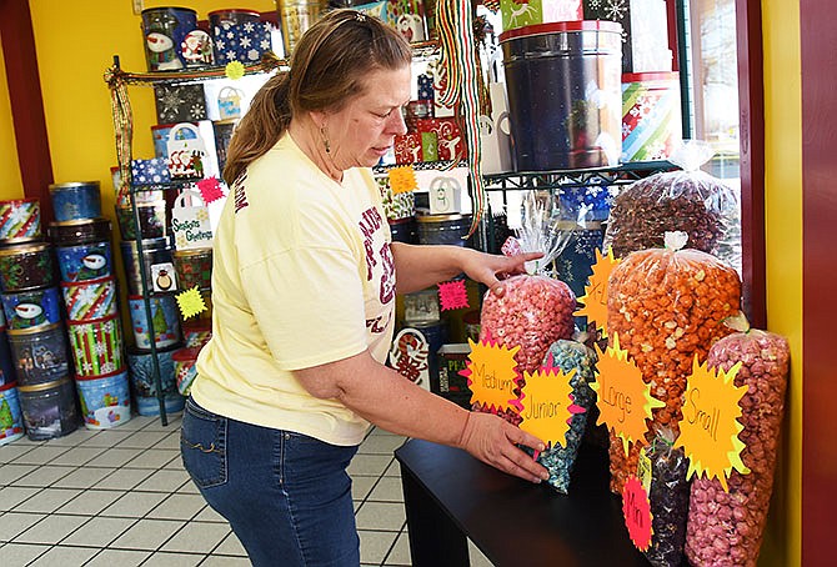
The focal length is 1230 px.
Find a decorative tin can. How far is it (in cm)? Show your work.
Pixel: (650, 115)
Endpoints: (647, 160), (653, 73)
Apparent span = √((653 − 647)² + (160 − 73)²) = 87 px
Real span ≈ 20.5 cm
Depth = focal length × real span / apparent span = 1230 × 20.5 / 87 = 289.8 cm
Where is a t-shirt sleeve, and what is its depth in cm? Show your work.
Pixel: (307, 305)
Endpoints: (271, 256), (346, 357)
Apparent span = √((346 − 271)² + (357 − 256)²) = 126 px
Real span ≈ 20.6 cm
Depth = focal length × real span / apparent span = 1230 × 20.6 / 126 = 201.1 cm
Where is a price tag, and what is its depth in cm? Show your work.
Pixel: (712, 422)
Endpoints: (696, 355), (725, 490)
Apparent span = √((725 − 696)² + (490 − 355)²) = 138 px
Real span ≈ 19.6 cm
Depth = focal length × real span / apparent span = 1230 × 19.6 / 138 = 174.7 cm
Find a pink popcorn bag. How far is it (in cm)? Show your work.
Pixel: (531, 292)
Endpoints: (511, 420), (549, 195)
Apparent span = √((549 − 511)² + (420 − 195)²) = 228 px
Real span ≈ 40.6 cm
Depth = focal length × real span / apparent span = 1230 × 40.6 / 228 = 219.0 cm
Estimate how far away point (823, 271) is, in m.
1.646
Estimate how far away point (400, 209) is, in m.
4.227
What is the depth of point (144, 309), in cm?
478.0
